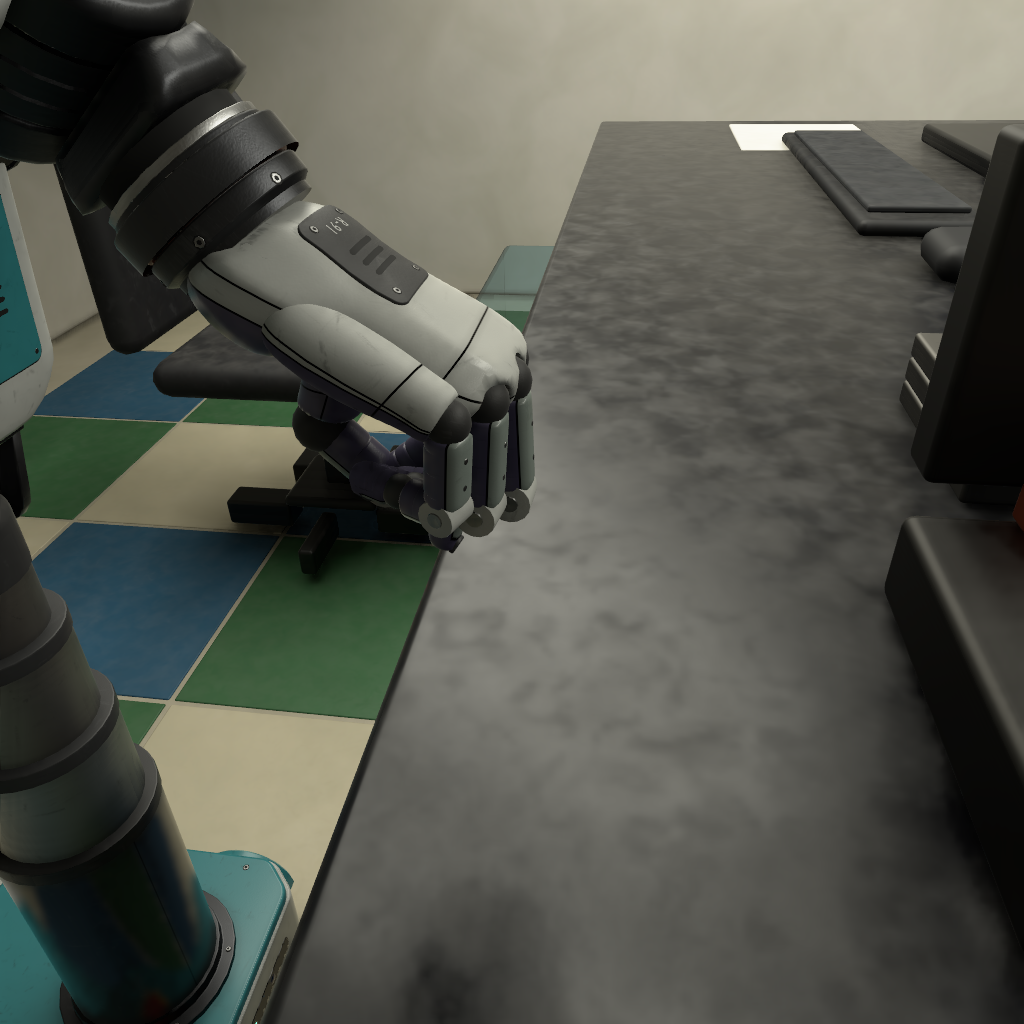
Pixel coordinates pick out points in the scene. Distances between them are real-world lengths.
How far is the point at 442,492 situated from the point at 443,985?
19.8cm

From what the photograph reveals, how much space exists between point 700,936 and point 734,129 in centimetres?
218.0

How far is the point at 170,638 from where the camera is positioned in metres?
1.798

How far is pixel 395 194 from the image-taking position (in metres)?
3.583

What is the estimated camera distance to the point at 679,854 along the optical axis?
361 millimetres

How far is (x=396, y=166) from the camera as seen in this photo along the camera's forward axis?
3.519 meters

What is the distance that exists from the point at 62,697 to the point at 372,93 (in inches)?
129.30

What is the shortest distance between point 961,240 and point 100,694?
1110 millimetres

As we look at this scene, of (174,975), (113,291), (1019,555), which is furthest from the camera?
(113,291)

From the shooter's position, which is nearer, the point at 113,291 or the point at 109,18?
the point at 109,18

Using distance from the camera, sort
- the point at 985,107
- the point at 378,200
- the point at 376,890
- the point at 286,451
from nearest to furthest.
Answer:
the point at 376,890 → the point at 286,451 → the point at 985,107 → the point at 378,200

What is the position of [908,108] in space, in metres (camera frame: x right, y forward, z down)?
(1.526, 3.130, -1.553)

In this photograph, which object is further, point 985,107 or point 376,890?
point 985,107

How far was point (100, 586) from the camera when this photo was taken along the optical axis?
6.440 ft

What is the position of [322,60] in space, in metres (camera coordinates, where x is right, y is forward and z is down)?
(-0.777, 3.335, -1.852)

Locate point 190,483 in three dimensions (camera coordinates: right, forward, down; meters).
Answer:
(-0.936, 2.369, -0.083)

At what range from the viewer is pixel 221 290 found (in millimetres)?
244

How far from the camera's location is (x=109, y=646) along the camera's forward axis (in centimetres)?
178.0

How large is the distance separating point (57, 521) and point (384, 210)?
6.828ft

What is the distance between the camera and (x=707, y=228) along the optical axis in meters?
1.283

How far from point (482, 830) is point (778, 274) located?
35.97 inches

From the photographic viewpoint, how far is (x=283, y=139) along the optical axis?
0.247m

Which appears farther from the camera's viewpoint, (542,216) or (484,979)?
(542,216)
